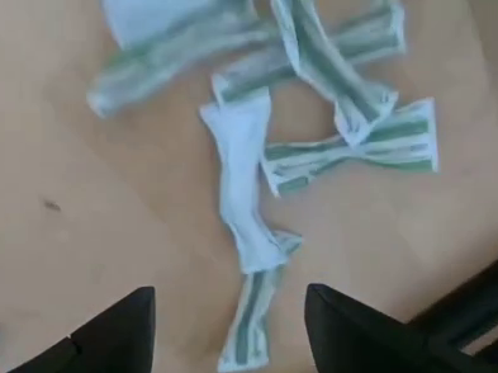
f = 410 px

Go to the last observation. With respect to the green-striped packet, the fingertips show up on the left side of the frame.
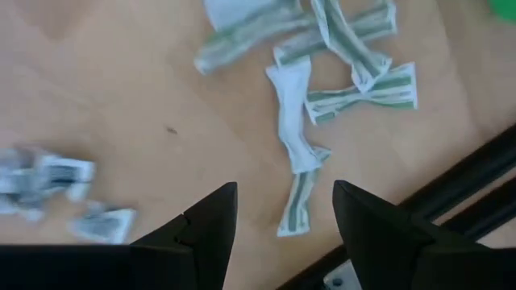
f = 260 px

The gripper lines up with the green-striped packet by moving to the right.
